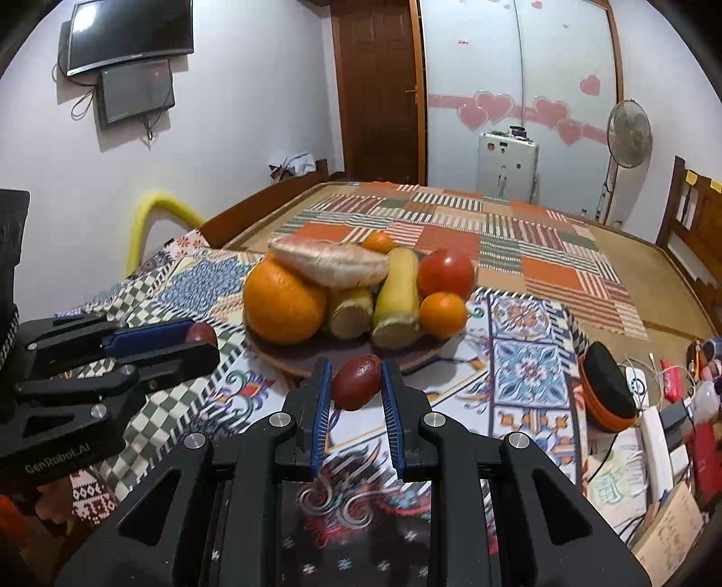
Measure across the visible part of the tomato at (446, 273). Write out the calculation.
True size: about 4.5 cm
Endpoints: (417, 272), (475, 275)
Apparent size = sqrt((475 - 417)^2 + (275 - 272)^2) = 58 px
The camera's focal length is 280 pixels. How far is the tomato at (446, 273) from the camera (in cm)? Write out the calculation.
Distance = focal length * true size / apparent size = 280 * 4.5 / 58 = 21.7 cm
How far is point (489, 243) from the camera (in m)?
0.743
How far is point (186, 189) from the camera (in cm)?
122.0
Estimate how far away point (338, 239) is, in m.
0.810
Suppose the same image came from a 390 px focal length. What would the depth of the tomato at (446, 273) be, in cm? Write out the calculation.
Distance = focal length * true size / apparent size = 390 * 4.5 / 58 = 30.3 cm
